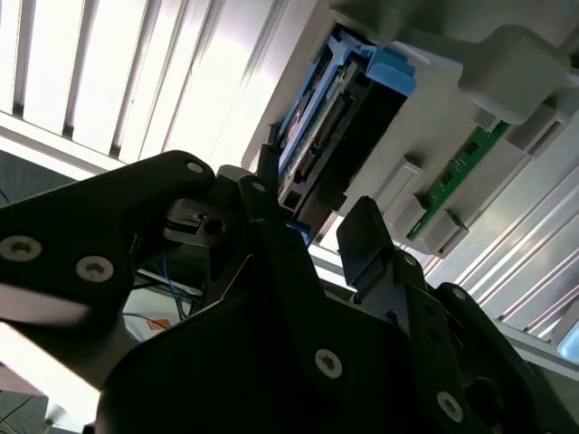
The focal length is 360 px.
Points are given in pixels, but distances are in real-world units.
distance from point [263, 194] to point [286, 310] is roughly 4.9 cm
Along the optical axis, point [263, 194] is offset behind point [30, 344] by 5.1 cm.
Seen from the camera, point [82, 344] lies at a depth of 6.4 cm.
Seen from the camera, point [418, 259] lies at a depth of 35.9 cm.
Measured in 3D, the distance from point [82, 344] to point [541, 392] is 10.6 cm.
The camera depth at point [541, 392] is 8.9 cm.
